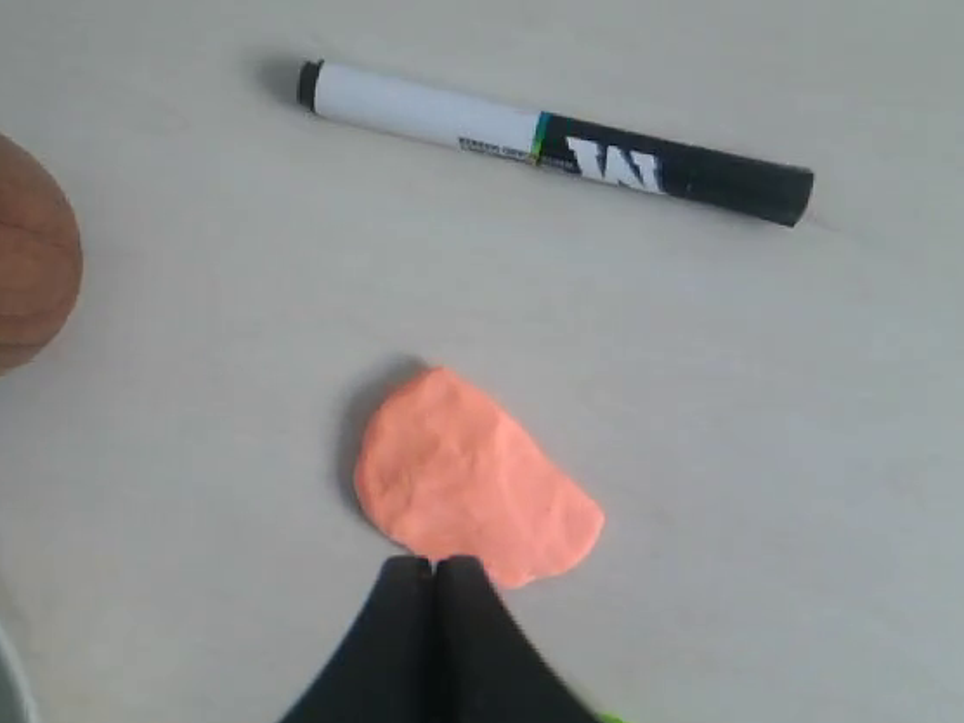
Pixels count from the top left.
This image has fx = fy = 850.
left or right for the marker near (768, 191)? right
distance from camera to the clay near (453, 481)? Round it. 24 cm
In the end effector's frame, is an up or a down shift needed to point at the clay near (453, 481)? down
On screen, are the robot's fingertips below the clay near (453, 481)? yes
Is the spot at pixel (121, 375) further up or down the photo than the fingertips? up
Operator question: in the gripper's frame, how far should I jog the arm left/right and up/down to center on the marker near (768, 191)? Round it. 9 cm to the right, 4 cm up
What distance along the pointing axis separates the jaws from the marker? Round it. 14 cm
